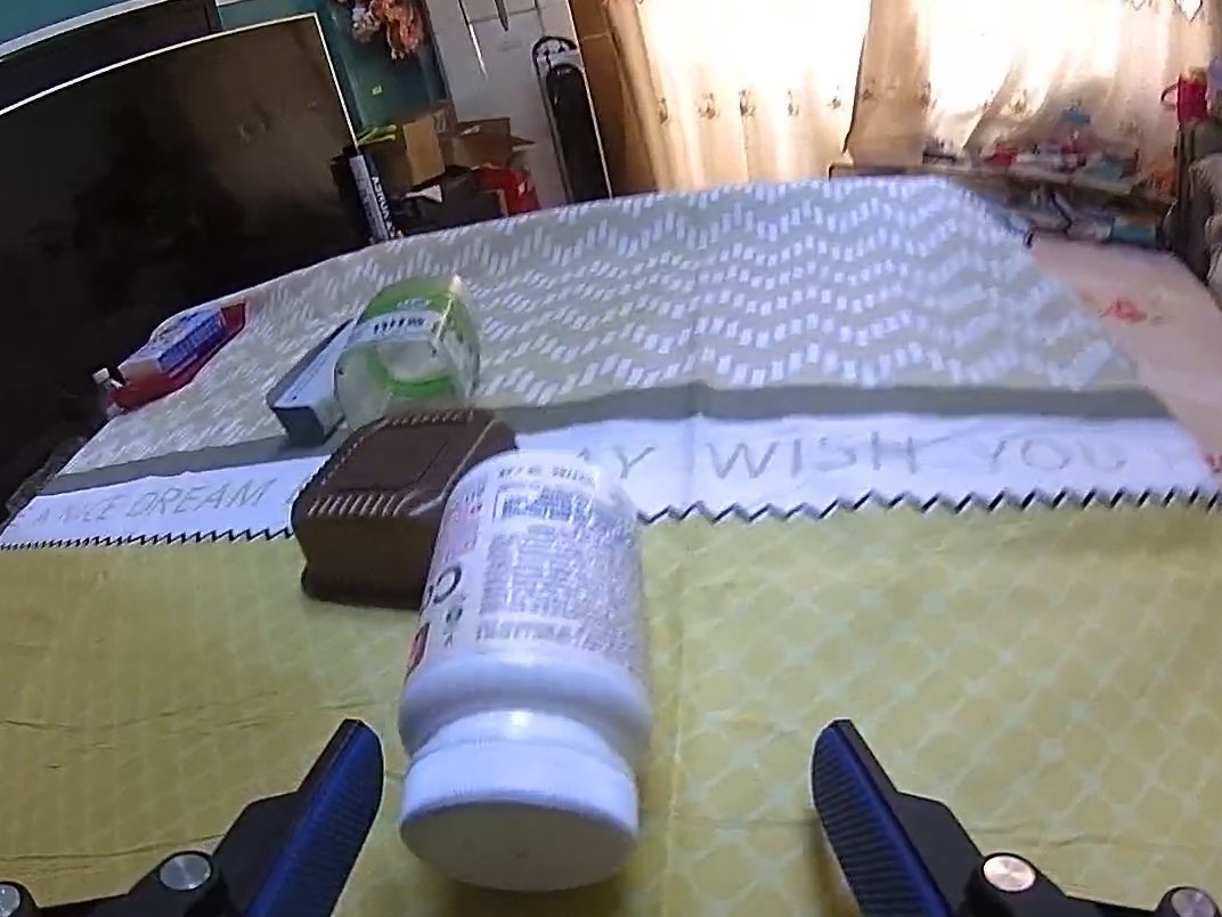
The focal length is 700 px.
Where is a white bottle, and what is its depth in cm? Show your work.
Location: (522, 705)
Opposite edges: (408, 670), (641, 670)
Size in pixels = 641 - 408 = 233 px
Physical size ≈ 3.7 cm
Depth = focal length * physical size / size in pixels = 700 * 3.7 / 233 = 11.1 cm
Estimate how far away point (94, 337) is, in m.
1.243
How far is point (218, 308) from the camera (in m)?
0.473
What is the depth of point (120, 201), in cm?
120.1
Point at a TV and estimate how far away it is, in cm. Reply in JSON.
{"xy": [66, 195], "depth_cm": 107.4}
